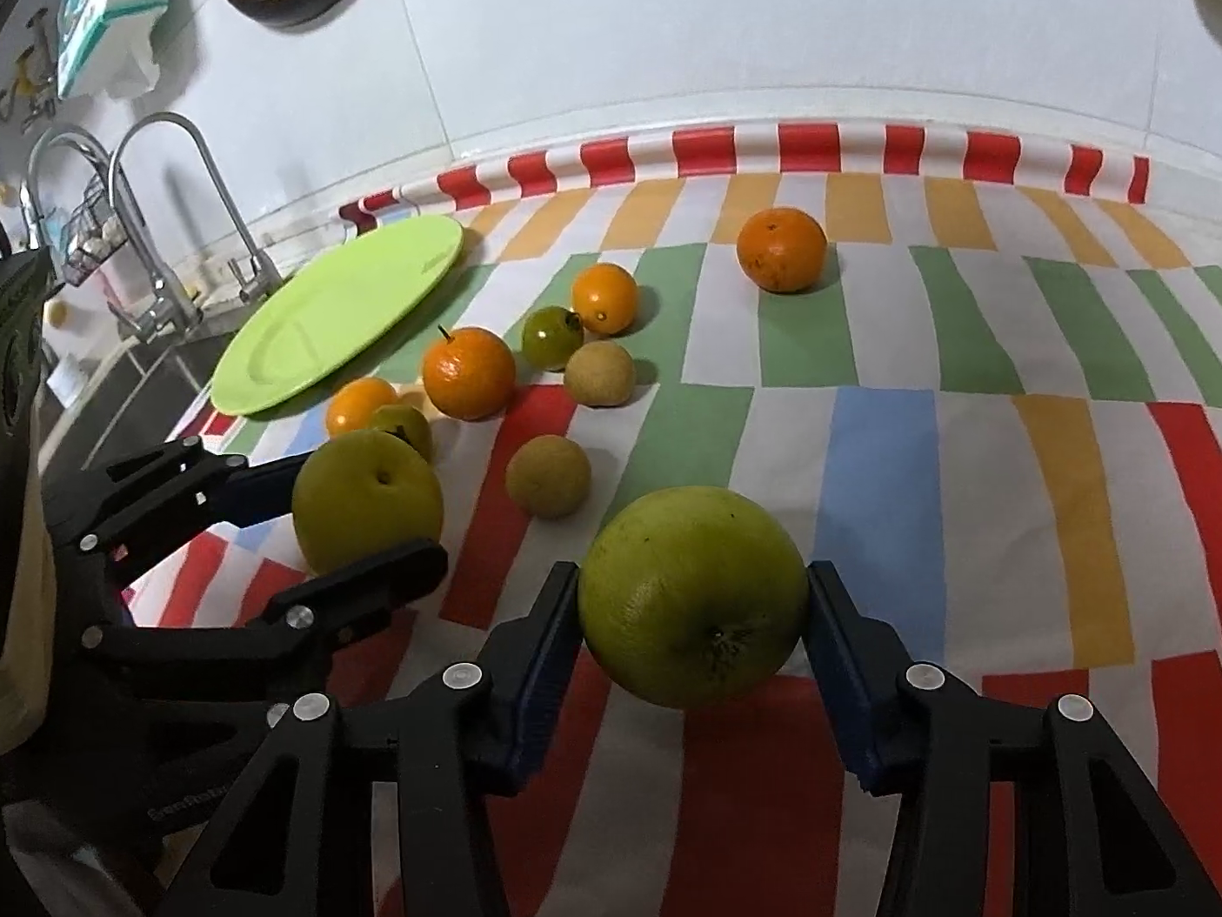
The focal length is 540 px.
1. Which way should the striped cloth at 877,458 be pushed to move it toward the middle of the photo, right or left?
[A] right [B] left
B
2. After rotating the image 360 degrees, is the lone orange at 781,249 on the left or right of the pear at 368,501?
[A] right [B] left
A
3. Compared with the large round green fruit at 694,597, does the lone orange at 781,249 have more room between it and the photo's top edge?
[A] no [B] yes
A
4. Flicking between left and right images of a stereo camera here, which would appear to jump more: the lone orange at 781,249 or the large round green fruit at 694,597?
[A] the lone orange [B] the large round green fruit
B
